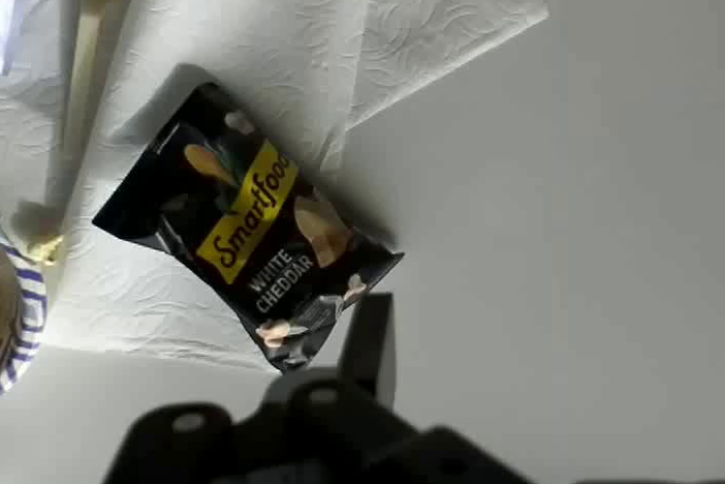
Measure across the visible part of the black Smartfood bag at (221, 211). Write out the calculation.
Real size ≈ 15.7 cm
Edge pixels: (147, 147), (339, 314)
Size in pixels = √((339 − 147)² + (314 − 147)²) = 254 px
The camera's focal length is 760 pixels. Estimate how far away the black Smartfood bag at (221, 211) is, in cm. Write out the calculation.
Depth = focal length × real size / size in pixels = 760 × 15.7 / 254 = 47.0 cm
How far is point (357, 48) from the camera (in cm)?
51.7
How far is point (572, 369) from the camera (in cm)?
59.2
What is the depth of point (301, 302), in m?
0.47
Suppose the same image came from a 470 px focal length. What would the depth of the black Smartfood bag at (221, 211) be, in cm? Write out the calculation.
Depth = focal length × real size / size in pixels = 470 × 15.7 / 254 = 29.1 cm
